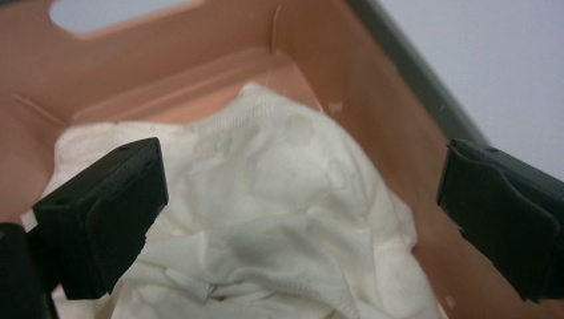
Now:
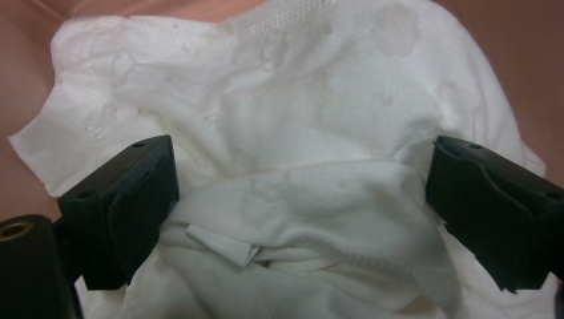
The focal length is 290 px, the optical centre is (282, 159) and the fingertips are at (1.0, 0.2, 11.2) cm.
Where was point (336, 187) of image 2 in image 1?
[264, 234]
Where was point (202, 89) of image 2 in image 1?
[171, 174]
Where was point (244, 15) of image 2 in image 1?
[202, 120]
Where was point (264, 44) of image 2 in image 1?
[216, 140]
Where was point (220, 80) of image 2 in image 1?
[185, 165]
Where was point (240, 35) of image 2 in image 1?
[199, 133]
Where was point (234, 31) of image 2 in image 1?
[196, 130]
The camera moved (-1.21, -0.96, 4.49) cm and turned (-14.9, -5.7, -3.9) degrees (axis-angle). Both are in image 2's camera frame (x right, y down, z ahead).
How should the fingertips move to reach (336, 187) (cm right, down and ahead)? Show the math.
Same point in image 1: (264, 234)
Lens distortion: small
Corrected for the turn = (264, 234) rotated by (14.9, 5.7, 3.9) degrees = (291, 157)
Shift in x = 291 - 336 = -45 px
Pixels from centre = 291 - 282 = 9 px
Depth = (focal length × move right - pixels from centre × move ahead) / shift = (290 × (-1.21) - 9 × 4.49) / (-45) = (-350.9 - 40.41) / (-45) = -391.31 / (-45) = 8.7 cm
Right of the camera = (x - centre x) × depth / focal length = (336 - 282) × 8.7 / 290 = 1.6 cm
Down from the camera = (y - centre y) × depth / focal length = (187 - 159) × 8.7 / 290 = 0.8 cm
Offset = (right, down, depth) - fingertips = (1.6, 0.8, 8.7) - (1.0, 0.2, 11.2) = (0.6, 0.6, -2.5) cm
Between the fingers? maybe
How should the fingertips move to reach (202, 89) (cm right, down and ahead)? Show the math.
Same point in image 1: (171, 174)
Lens distortion: small
Corrected for the turn = (171, 174) rotated by (14.9, 5.7, 3.9) degrees = (203, 92)
Shift in y = 92 - 89 = 3 px, too small to triangulate
Depth by eye ≈ 11.1 cm
Right of the camera = (x - centre x) × depth / focal length = (202 - 282) × 11.1 / 290 = -3.1 cm
Down from the camera = (y - centre y) × depth / focal length = (89 - 159) × 11.1 / 290 = -2.7 cm
Offset = (right, down, depth) - fingertips = (-3.1, -2.7, 11.1) - (1.0, 0.2, 11.2) = (-4.1, -2.9, -0.1) cm
Between the fingers? no
